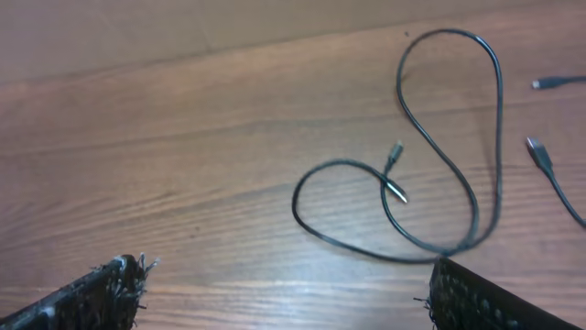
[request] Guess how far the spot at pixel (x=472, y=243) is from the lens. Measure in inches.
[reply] 12.6
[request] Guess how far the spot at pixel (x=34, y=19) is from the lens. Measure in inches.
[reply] 18.0
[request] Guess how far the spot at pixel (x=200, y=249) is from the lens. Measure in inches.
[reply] 14.6
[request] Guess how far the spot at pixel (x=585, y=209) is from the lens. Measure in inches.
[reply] 12.4
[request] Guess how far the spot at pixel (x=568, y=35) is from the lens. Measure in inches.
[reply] 16.0
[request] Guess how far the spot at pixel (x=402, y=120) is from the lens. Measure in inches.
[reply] 15.6
